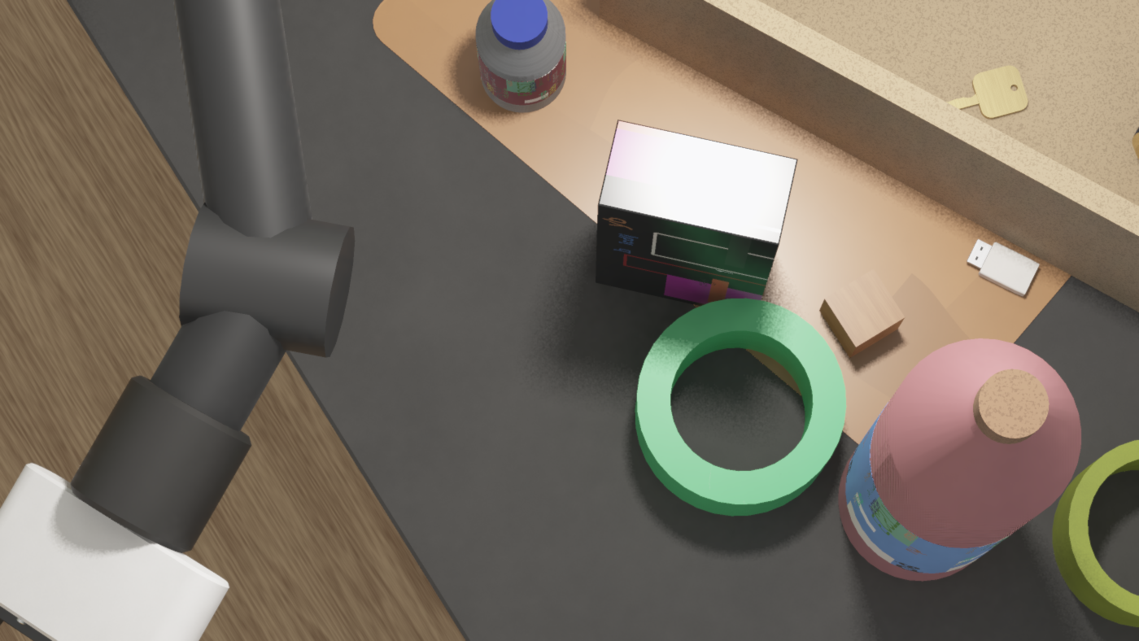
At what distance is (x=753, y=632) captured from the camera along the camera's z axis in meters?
1.374

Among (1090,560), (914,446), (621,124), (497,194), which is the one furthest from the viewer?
(497,194)

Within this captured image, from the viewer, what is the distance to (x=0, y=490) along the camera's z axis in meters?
2.170

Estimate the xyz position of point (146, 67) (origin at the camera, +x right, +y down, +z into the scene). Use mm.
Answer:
(-240, -143, 1440)

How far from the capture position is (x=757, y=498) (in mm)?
1340

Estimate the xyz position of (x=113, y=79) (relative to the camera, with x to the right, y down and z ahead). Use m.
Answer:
(-0.403, -0.213, 2.244)

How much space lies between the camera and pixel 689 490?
134.4 centimetres

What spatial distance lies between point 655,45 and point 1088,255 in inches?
10.62

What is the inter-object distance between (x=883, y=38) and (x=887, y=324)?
17.3 centimetres

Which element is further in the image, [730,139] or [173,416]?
[730,139]

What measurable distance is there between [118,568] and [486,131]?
0.371m

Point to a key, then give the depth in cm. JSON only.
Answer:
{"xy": [996, 93], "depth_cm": 142.7}

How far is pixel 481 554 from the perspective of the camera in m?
1.384

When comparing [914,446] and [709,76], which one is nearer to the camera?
[914,446]

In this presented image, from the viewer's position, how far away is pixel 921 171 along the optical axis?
1.386 meters

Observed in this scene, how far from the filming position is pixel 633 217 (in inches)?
49.17

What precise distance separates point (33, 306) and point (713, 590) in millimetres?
999

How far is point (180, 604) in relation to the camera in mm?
1169
